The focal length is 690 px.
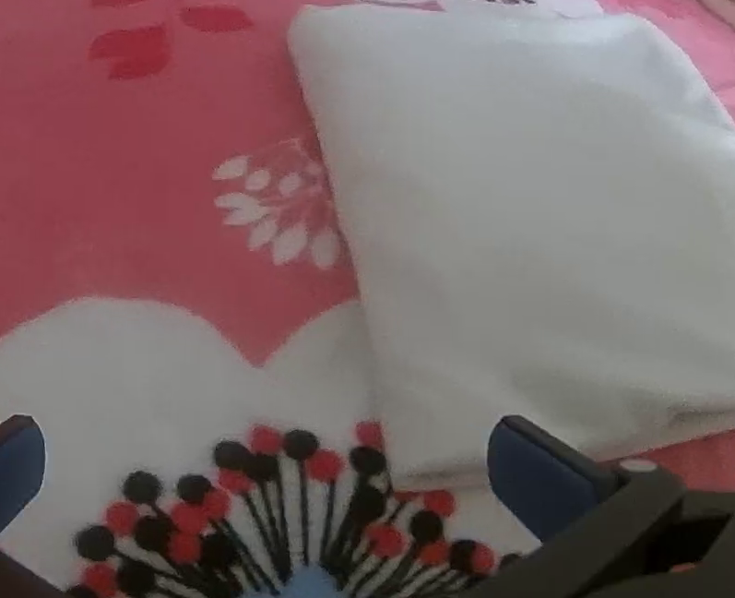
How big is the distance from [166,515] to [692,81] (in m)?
0.358

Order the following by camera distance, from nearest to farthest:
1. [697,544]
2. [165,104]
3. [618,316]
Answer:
[697,544] < [618,316] < [165,104]

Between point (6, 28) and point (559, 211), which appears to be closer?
point (559, 211)

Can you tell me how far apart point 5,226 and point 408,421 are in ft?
0.563

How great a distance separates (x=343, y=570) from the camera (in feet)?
0.589

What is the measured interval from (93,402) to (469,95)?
21.1 centimetres

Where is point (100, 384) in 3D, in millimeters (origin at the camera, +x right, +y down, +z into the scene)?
(-82, 27, 202)

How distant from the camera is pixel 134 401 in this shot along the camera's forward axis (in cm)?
20.0

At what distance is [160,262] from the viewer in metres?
0.244

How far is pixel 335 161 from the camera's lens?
0.276 meters

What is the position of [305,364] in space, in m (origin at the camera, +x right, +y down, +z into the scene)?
(-0.020, 0.021, 0.223)

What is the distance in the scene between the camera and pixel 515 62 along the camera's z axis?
33.8 cm

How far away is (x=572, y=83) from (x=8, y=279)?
0.906 ft

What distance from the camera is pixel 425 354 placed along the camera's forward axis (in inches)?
8.49

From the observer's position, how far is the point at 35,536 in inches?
6.40

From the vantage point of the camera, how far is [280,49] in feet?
1.286

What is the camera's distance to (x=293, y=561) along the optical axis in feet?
0.584

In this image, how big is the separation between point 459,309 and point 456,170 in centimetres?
6.6

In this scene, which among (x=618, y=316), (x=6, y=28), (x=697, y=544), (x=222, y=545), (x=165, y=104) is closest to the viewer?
(x=697, y=544)

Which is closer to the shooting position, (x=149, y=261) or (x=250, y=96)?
(x=149, y=261)

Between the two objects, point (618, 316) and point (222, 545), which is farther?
point (618, 316)

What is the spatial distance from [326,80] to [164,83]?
9.3 centimetres

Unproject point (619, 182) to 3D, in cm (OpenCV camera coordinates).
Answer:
(10.6, -4.7, 27.1)
